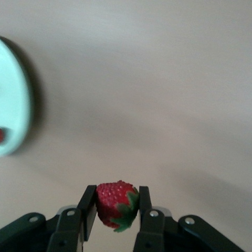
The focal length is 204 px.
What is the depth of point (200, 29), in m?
0.22
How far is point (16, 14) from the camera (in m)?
0.29
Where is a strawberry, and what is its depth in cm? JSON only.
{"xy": [116, 205], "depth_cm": 13.1}
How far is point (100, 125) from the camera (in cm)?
28.4
